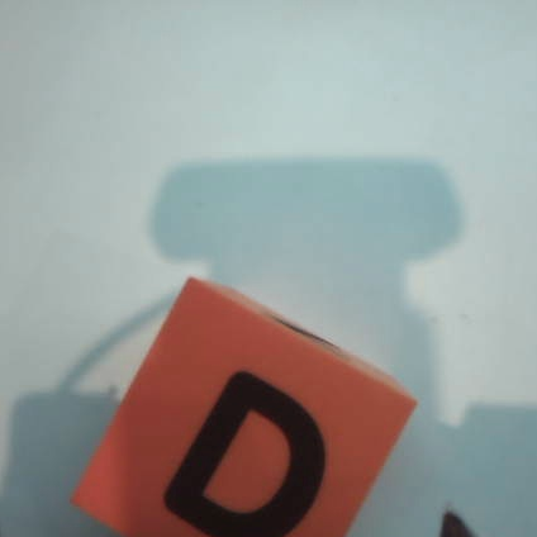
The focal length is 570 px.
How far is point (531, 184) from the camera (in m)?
0.157
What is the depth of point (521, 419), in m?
0.156
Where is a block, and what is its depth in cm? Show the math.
Location: (250, 440)
Edge pixels: (129, 389), (354, 513)
Size in pixels = sqrt((354 - 129)**2 + (513 - 389)**2) = 257 px
Real size ~ 5.0 cm
Distance from the camera = focal length * real size / size in pixels = 570 * 5.0 / 257 = 11.1 cm
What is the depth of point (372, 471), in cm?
11.0
